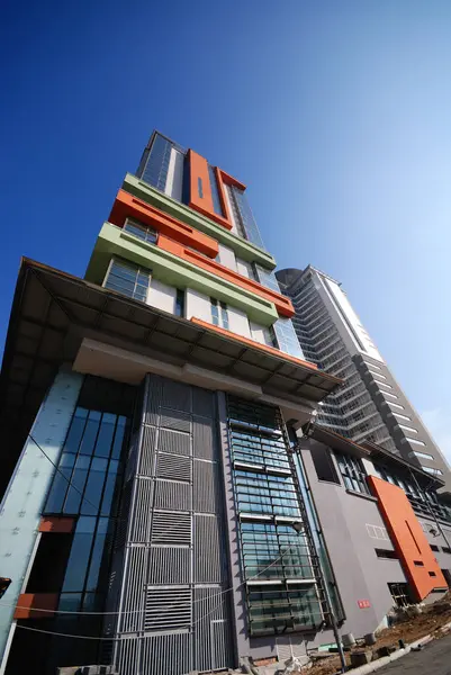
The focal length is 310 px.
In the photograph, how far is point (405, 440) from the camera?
58.0 meters

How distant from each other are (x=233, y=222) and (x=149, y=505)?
109ft

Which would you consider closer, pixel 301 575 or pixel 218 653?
pixel 218 653

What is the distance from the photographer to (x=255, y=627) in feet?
41.6

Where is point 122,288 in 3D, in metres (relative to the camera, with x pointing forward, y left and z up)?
(19.19, 6.39, 3.02)

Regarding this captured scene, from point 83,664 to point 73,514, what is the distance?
5051mm

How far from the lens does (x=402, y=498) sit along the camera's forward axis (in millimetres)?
29562

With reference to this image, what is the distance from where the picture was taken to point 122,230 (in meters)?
21.8

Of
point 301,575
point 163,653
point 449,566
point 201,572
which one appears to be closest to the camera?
point 163,653

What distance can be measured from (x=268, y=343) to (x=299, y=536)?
1334 cm

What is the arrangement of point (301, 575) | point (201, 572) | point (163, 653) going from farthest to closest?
point (301, 575)
point (201, 572)
point (163, 653)

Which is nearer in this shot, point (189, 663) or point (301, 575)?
point (189, 663)

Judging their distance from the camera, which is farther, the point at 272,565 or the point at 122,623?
the point at 272,565

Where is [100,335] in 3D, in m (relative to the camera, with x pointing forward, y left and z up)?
(17.69, 7.11, 0.10)

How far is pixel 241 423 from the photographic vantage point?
1972 centimetres

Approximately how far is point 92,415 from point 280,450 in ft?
38.8

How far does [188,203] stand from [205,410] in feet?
81.1

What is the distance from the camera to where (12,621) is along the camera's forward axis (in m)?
10.8

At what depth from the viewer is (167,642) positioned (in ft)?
35.7

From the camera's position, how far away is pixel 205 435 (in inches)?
693

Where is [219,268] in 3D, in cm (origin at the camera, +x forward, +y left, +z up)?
(2656, 48, 591)

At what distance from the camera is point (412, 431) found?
61.4 metres

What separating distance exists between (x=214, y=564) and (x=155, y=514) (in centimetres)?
328
